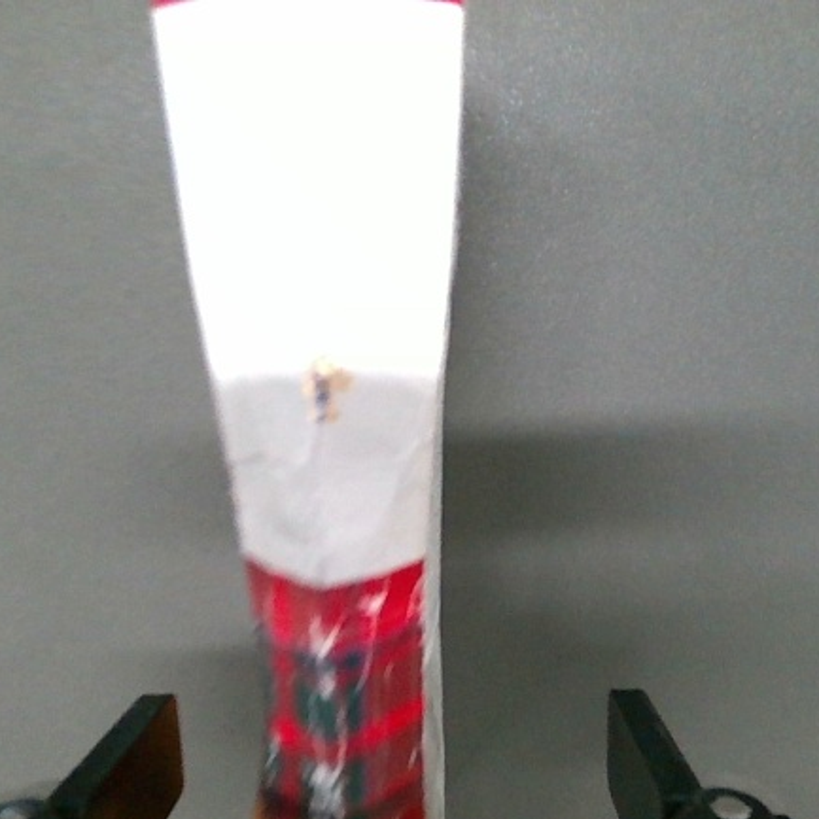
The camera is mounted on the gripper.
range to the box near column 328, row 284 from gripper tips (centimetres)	9.9
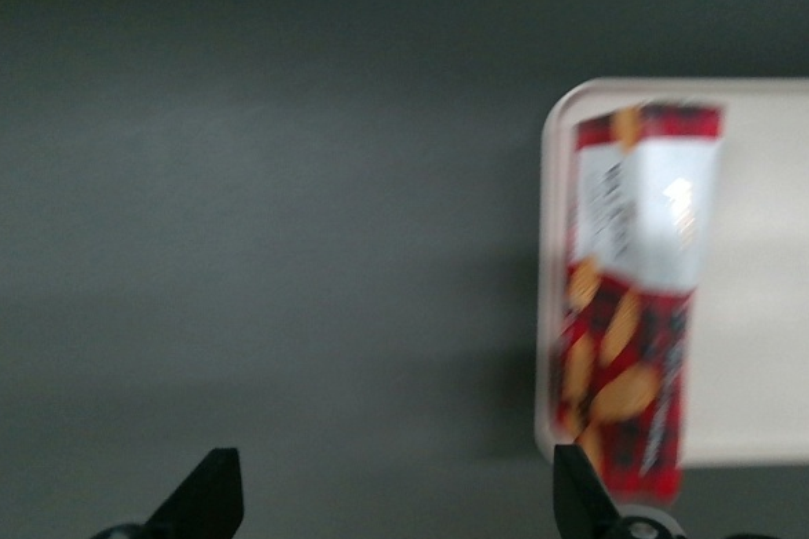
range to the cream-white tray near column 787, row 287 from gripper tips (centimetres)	34.7
